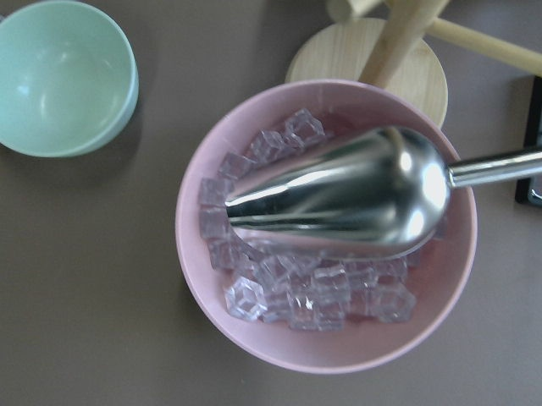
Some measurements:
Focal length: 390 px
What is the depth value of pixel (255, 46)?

37.9 cm.

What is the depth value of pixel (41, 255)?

35.8 cm.

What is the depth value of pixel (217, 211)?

29.1 cm.

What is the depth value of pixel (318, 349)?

28.2 cm.

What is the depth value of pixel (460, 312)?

34.9 cm.

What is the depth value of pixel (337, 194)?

25.6 cm.

